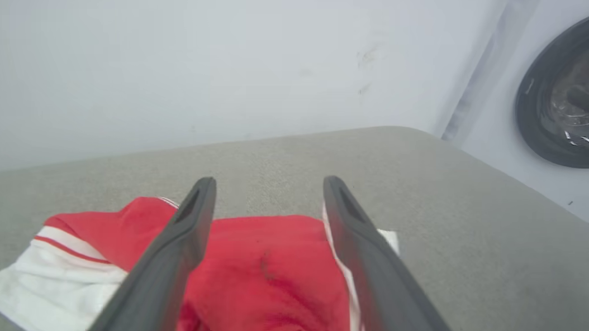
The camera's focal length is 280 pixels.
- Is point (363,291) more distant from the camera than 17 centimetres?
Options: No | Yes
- No
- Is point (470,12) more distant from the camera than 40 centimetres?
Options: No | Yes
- Yes
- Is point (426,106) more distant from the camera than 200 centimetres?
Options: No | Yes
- No
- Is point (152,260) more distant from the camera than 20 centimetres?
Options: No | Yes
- No
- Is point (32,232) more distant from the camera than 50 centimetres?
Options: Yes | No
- No
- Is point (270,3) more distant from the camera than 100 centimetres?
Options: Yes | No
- No
